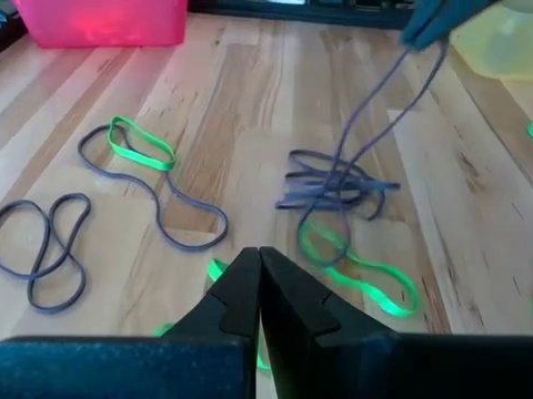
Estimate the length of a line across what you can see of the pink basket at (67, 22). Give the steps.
True span ≈ 16.7 cm
Opposite edges: (24, 23), (184, 23)
Span in pixels = 184 - 24 = 160 px
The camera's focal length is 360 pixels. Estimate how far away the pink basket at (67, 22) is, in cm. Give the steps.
Distance = focal length · true span / span in pixels = 360 · 16.7 / 160 = 37.6 cm
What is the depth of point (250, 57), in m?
0.401
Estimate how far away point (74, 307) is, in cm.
18.8
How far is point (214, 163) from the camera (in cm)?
27.3
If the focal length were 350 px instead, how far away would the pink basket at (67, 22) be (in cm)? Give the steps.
Distance = focal length · true span / span in pixels = 350 · 16.7 / 160 = 36.5 cm
